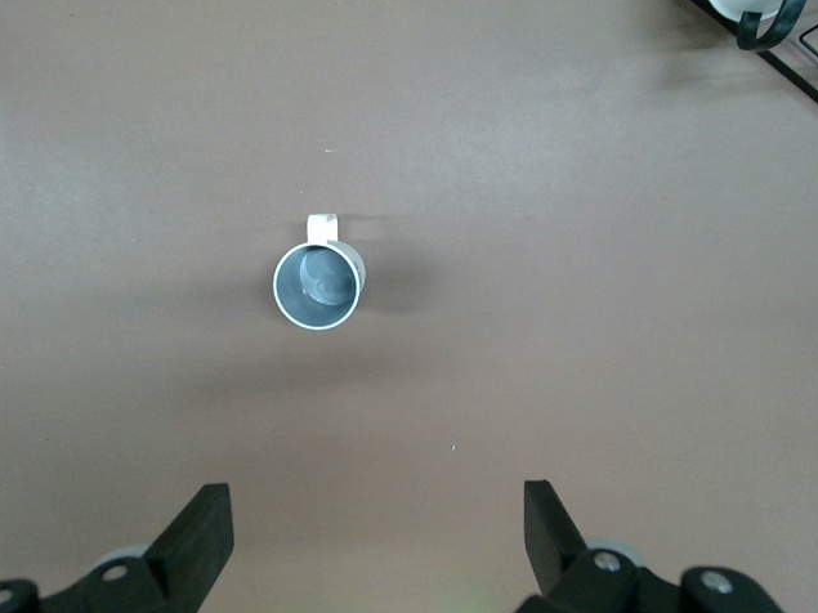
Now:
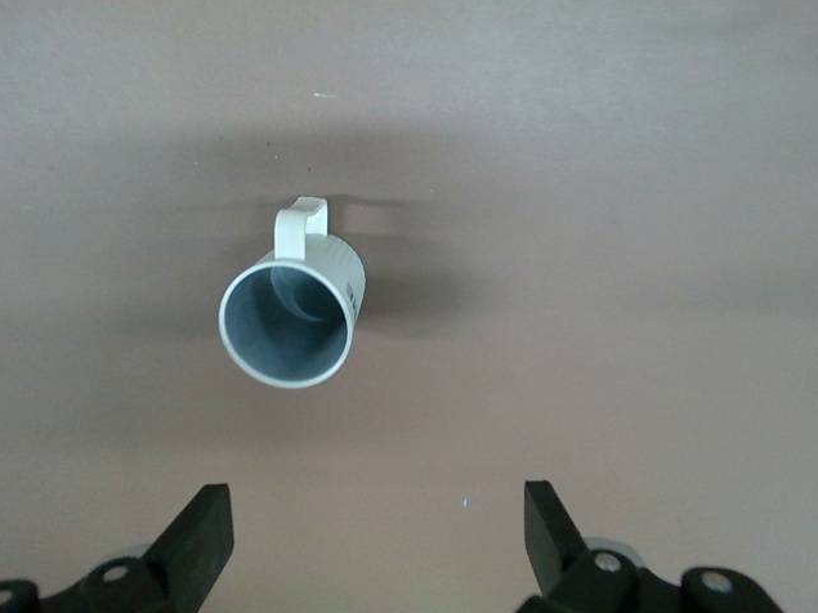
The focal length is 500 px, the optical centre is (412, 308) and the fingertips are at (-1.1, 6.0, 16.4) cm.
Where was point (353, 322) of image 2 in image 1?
[360, 288]
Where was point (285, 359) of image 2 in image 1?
[311, 313]
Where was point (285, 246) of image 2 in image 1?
[316, 234]
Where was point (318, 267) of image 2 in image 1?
[336, 246]
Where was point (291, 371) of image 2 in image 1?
[315, 320]
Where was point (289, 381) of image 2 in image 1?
[313, 326]
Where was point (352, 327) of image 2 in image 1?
[359, 292]
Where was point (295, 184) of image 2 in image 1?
[314, 208]
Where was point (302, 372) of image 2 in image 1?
[323, 321]
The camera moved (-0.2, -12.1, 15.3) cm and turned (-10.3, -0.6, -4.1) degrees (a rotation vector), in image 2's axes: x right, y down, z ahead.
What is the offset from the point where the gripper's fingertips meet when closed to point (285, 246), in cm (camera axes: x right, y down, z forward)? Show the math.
Match in image 1: (316, 234)
Lens distortion: small
Corrected for the turn = (316, 234) rotated by (10.3, 0.6, 4.1) degrees = (326, 132)
Parallax in y = 132 - 246 = -114 px
Pixels from centre = 132 - 308 = -176 px
Depth = (focal length * move down - pixels from centre * move ahead) / parallax = (500 * (-12.1) - (-176) * 15.3) / (-114) = (-6050 - (-2692.8)) / (-114) = -3357.2 / (-114) = 29.4 cm
Right of the camera = (x - centre x) * depth / focal length = (285 - 412) * 29.4 / 500 = -7.5 cm
Down from the camera = (y - centre y) * depth / focal length = (246 - 308) * 29.4 / 500 = -3.6 cm
From the fingertips = (right, down, depth) - fingertips = (-7.5, -3.6, 29.4) - (-1.1, 6.0, 16.4) = (-6.4, -9.6, 13.0) cm
If I closed now, would that point be between the fingertips? no
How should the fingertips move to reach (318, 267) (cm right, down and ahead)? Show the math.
Match in image 1: (336, 246)
Lens distortion: small
Corrected for the turn = (336, 246) rotated by (10.3, 0.6, 4.1) degrees = (346, 146)
Parallax in y = 146 - 267 = -121 px
Pixels from centre = 146 - 308 = -162 px
Depth = (focal length * move down - pixels from centre * move ahead) / parallax = (500 * (-12.1) - (-162) * 15.3) / (-121) = (-6050 - (-2478.6)) / (-121) = -3571.4 / (-121) = 29.5 cm
Right of the camera = (x - centre x) * depth / focal length = (318 - 412) * 29.5 / 500 = -5.5 cm
Down from the camera = (y - centre y) * depth / focal length = (267 - 308) * 29.5 / 500 = -2.4 cm
From the fingertips = (right, down, depth) - fingertips = (-5.5, -2.4, 29.5) - (-1.1, 6.0, 16.4) = (-4.4, -8.4, 13.1) cm
If I closed now, would that point be between the fingertips? no
